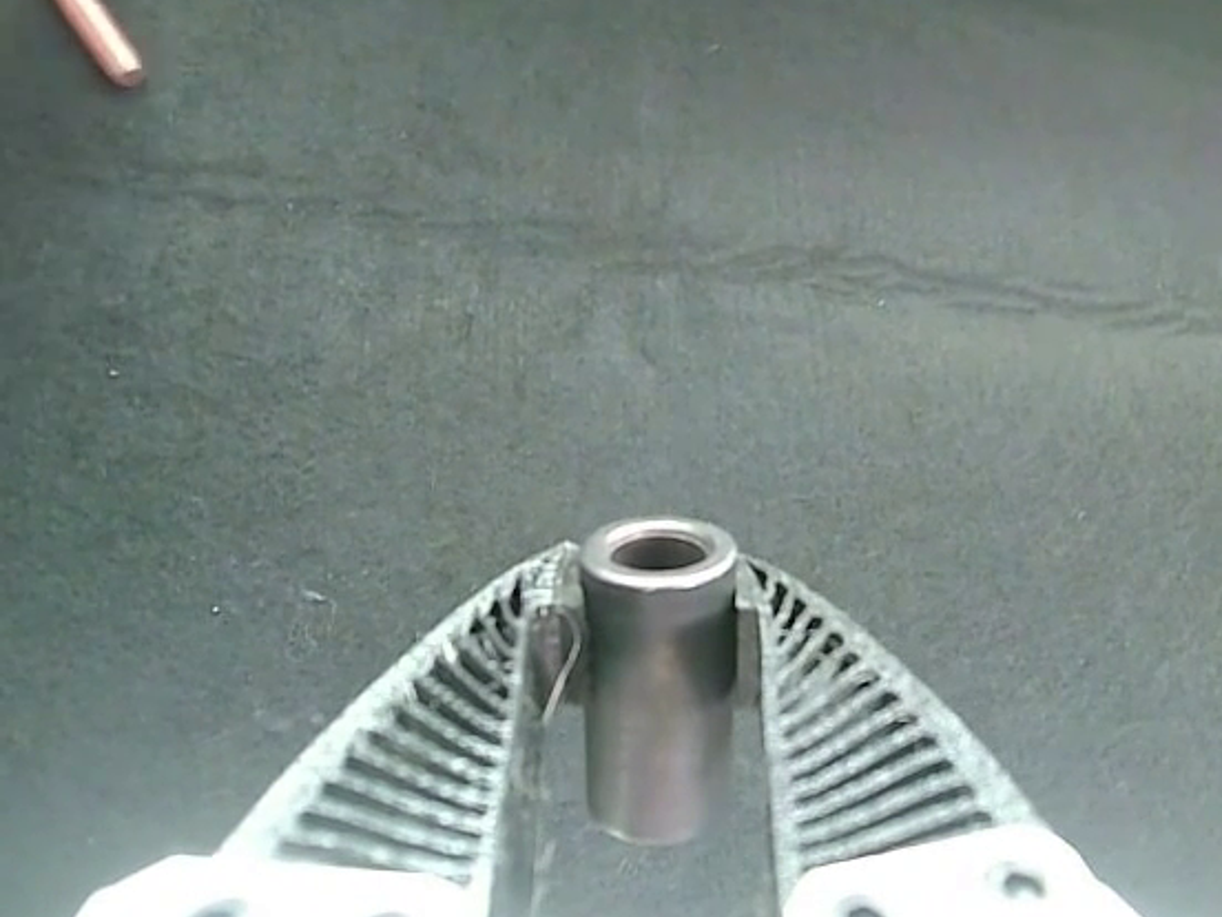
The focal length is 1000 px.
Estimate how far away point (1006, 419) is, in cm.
34.9
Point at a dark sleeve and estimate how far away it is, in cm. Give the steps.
Location: (656, 707)
Edge pixels: (660, 519), (660, 845)
Size in the image = 845 - 519 = 326 px
Real size ~ 4.2 cm
Depth = focal length * real size / size in the image = 1000 * 4.2 / 326 = 12.9 cm
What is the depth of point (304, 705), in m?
0.238
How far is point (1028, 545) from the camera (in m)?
0.331
